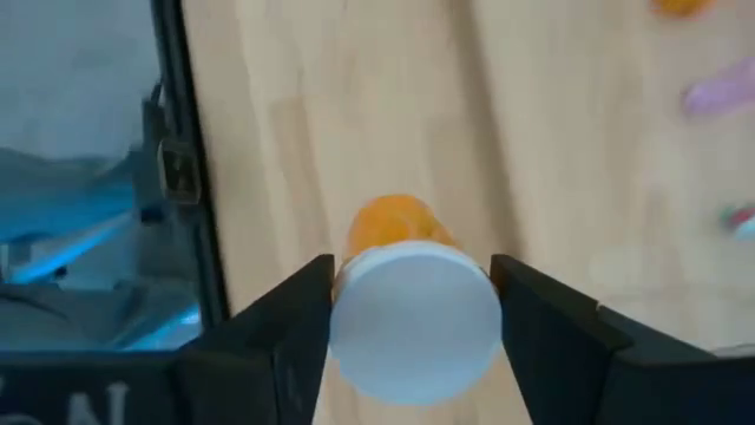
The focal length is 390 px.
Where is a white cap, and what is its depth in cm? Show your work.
Pixel: (413, 313)
Edge pixels: (330, 323), (501, 323)
Size in pixels = 501 - 330 = 171 px
Real size ≈ 4.2 cm
Depth = focal length × real size / size in pixels = 390 × 4.2 / 171 = 9.6 cm
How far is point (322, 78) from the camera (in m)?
0.330
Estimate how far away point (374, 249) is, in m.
0.095
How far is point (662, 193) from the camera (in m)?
0.263
